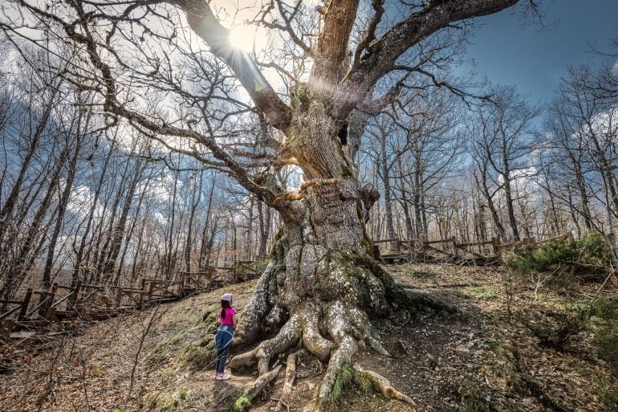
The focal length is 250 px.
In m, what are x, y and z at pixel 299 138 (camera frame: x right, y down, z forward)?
(-0.19, -1.39, 5.22)

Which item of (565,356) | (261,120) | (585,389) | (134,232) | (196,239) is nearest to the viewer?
(585,389)

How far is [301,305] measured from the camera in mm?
4309

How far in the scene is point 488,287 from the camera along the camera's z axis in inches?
249

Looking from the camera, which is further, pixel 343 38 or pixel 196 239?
pixel 196 239

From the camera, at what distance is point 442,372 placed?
3232 millimetres

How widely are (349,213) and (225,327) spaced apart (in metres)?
3.03

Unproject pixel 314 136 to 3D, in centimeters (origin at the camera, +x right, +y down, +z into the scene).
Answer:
(11, -143, 521)

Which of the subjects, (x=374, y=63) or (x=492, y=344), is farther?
(x=374, y=63)

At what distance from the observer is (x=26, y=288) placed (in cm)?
791

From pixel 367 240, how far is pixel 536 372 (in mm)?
2973

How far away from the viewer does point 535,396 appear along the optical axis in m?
2.69

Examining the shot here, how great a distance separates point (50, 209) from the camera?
30.0 ft

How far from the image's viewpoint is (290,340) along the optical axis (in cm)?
392

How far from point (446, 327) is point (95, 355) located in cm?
817

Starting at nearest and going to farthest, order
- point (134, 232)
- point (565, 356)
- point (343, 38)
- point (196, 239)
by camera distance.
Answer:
point (565, 356) → point (343, 38) → point (134, 232) → point (196, 239)

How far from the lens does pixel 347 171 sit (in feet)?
17.8

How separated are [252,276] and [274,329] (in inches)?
379

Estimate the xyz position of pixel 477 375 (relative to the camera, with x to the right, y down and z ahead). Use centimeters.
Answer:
(201, 202, 303)

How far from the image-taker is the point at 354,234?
16.4ft

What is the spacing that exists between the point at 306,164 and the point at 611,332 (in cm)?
492

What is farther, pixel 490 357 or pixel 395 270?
pixel 395 270

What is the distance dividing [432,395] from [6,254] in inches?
260
